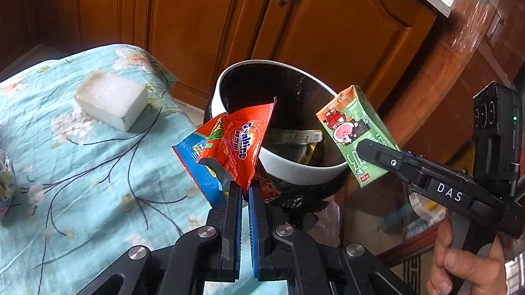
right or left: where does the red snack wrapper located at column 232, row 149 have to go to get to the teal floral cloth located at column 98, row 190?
left
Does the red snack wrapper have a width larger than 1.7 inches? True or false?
false
